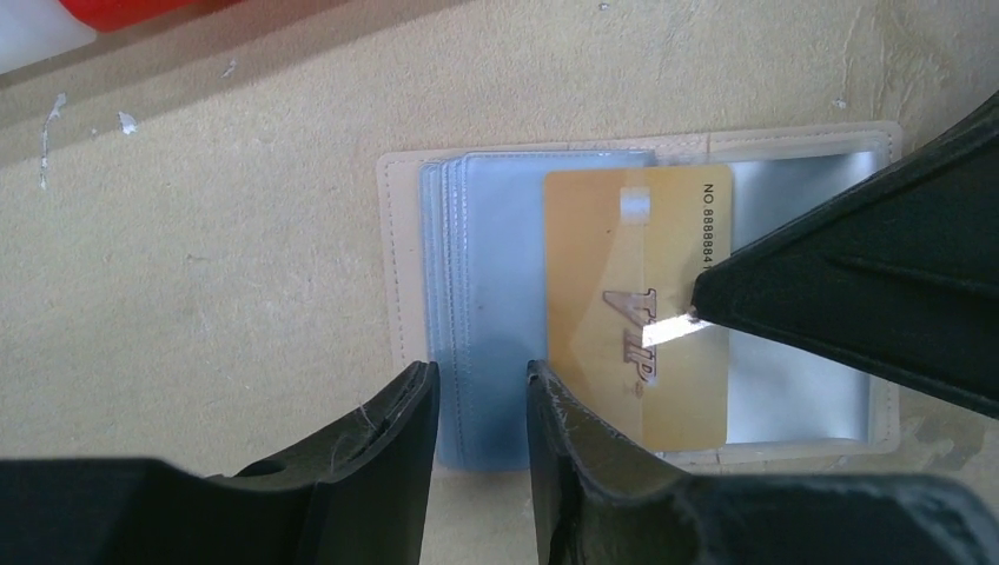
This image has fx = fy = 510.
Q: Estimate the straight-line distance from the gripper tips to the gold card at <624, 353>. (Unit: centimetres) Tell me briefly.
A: My estimate: 4 cm.
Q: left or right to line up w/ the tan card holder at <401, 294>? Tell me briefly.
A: Confirmed: left.
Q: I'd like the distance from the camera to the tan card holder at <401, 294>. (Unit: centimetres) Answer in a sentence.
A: Its depth is about 16 cm.
